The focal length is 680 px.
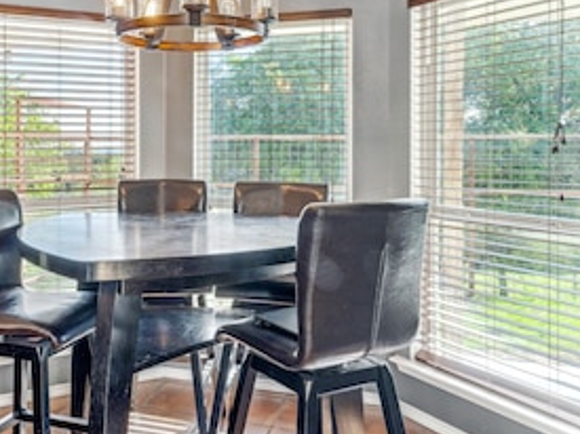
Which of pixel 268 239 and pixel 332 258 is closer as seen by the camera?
pixel 332 258

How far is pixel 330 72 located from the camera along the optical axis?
11.6 feet

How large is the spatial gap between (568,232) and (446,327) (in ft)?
2.62

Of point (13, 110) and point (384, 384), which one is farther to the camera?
point (13, 110)

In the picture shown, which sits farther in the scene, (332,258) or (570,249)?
(570,249)

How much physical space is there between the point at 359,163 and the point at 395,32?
68 centimetres

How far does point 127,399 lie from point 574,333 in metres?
1.75

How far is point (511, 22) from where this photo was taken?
2.85 meters

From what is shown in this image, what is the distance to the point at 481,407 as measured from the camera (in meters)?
3.09

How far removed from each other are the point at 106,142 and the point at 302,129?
1069 millimetres

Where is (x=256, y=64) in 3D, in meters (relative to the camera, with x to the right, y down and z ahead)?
(-0.19, -0.83, 3.62)

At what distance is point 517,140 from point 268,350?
1.56 m

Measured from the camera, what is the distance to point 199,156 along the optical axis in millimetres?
3745

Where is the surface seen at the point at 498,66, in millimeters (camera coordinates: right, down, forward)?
(855, -635, 2915)

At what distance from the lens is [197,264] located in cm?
176

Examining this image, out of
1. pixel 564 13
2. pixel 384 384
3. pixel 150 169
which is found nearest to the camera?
pixel 384 384

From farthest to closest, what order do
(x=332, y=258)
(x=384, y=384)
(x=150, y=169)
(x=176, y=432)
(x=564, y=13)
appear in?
(x=150, y=169) → (x=176, y=432) → (x=564, y=13) → (x=384, y=384) → (x=332, y=258)

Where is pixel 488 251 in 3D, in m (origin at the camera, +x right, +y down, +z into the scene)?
(0.83, 0.14, 3.06)

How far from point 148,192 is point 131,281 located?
134 centimetres

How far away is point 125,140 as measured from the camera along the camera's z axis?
12.0 feet

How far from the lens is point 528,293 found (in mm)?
2925

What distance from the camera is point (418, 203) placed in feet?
6.07

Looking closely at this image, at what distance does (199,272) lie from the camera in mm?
1769
